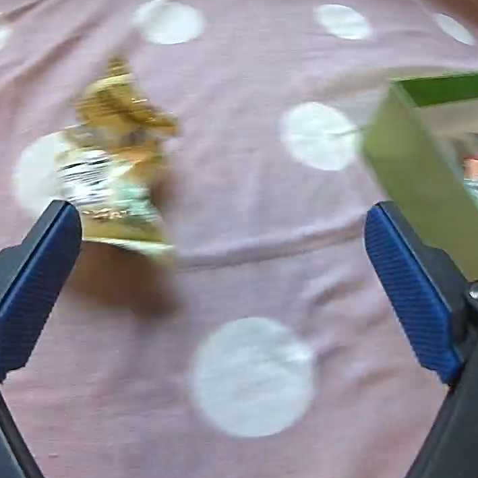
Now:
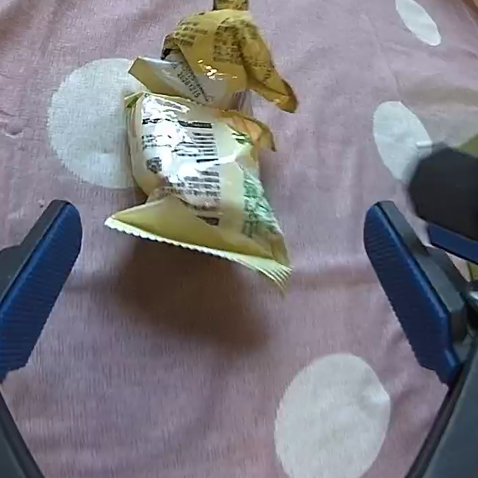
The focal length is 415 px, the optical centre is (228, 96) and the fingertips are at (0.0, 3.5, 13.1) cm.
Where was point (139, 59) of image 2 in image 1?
[64, 128]
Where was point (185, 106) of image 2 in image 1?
[94, 151]
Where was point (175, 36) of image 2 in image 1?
[78, 106]
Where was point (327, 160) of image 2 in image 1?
[232, 167]
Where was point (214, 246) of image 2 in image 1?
[108, 237]
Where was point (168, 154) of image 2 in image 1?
[77, 183]
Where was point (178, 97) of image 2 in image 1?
[91, 146]
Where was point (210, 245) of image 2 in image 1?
[107, 236]
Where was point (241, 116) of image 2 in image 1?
[137, 149]
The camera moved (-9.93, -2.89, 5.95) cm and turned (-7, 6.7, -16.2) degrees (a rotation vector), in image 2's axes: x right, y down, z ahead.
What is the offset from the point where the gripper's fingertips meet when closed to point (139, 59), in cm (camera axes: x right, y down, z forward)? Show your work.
In image 1: (64, 128)
Lens distortion: too large to triangulate
Estimated depth ≈ 19.7 cm
Right of the camera = (x - centre x) · depth / focal length = (139 - 228) · 19.7 / 415 = -4.2 cm
Down from the camera = (y - centre y) · depth / focal length = (59 - 96) · 19.7 / 415 = -1.8 cm
Offset = (right, down, depth) - fingertips = (-4.2, -1.8, 19.7) - (0.0, 3.5, 13.1) = (-4.2, -5.3, 6.6) cm
Between the fingers? no
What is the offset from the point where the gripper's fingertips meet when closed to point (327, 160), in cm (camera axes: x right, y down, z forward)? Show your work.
In image 1: (232, 167)
Lens distortion: small
Without the rotation = (232, 167) rotated by (7, -6.7, 16.2) degrees = (171, 108)
Shift in x = 171 - 327 = -156 px
Pixels from centre = 171 - 228 = -57 px
Depth = (focal length · move right - pixels from centre · move ahead) / shift = (415 · (-9.93) - (-57) · 5.95) / (-156) = (-4120.95 - (-339.15)) / (-156) = -3781.8 / (-156) = 24.2 cm
Right of the camera ≈ 6.0 cm
Down from the camera ≈ 3.9 cm
Offset = (right, down, depth) - fingertips = (6.0, 3.9, 24.2) - (0.0, 3.5, 13.1) = (6.0, 0.4, 11.1) cm
Between the fingers? no
